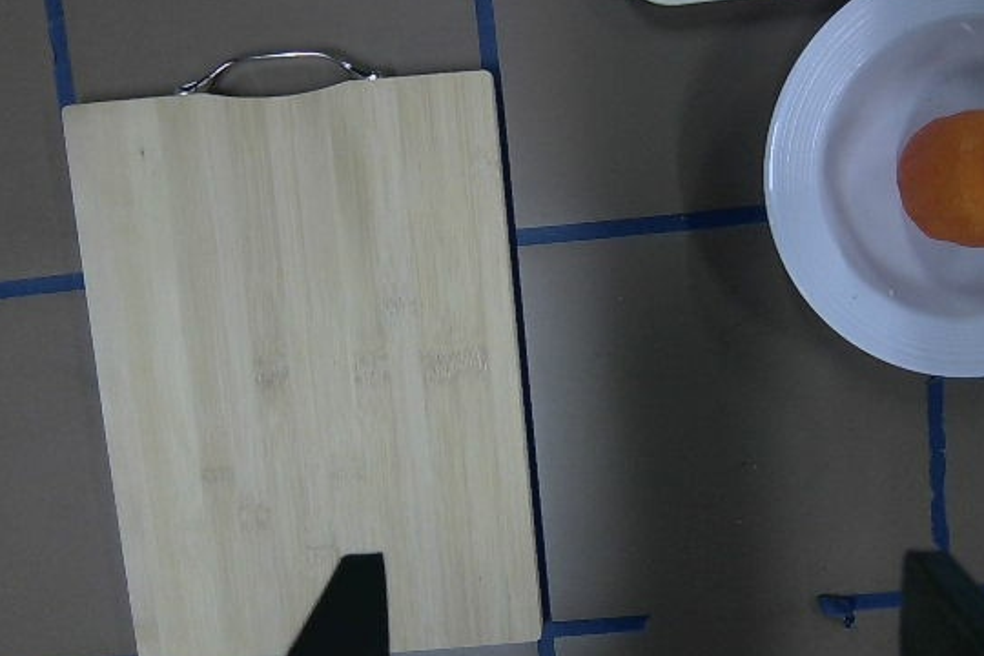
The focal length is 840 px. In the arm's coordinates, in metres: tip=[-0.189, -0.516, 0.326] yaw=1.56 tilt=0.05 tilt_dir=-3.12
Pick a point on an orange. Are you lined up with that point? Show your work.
Orange: at (977, 168)
Where the gripper would land: (598, 333)
Gap right in the picture ≈ 0.183 m
Gap up in the picture ≈ 0.088 m
Picture right, in the arm's axes = (cos(yaw), sin(yaw)) = (cos(1.56), sin(1.56)) = (0.011, 1.000)
Picture up, in the arm's axes = (-sin(yaw), cos(yaw)) = (-1.000, 0.011)
Move = gap right · picture right + gap up · picture up = 0.183 · (0.011, 1.000) + 0.088 · (-1.000, 0.011) = (-0.086, 0.184) m
Target = tip + move = (-0.189, -0.516) + (-0.086, 0.184) = (-0.275, -0.332) m
Distance to move = √((-0.086)² + 0.184²) = 0.203 m
Lined up (within 0.02 m)? 0.203 ≥ 0.02, so no
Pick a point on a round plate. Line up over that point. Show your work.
Round plate: at (944, 39)
Where the gripper would land: (598, 333)
Gap right in the picture ≈ 0.187 m
Gap up in the picture ≈ 0.160 m
Picture right, in the arm's axes = (cos(yaw), sin(yaw)) = (cos(1.56), sin(1.56)) = (0.011, 1.000)
Picture up, in the arm's axes = (-sin(yaw), cos(yaw)) = (-1.000, 0.011)
Move = gap right · picture right + gap up · picture up = 0.187 · (0.011, 1.000) + 0.160 · (-1.000, 0.011) = (-0.158, 0.189) m
Target = tip + move = (-0.189, -0.516) + (-0.158, 0.189) = (-0.347, -0.327) m
Distance to move = √((-0.158)² + 0.189²) = 0.246 m
Lined up before the move (within 0.02 m)? 0.246 ≥ 0.02, so no
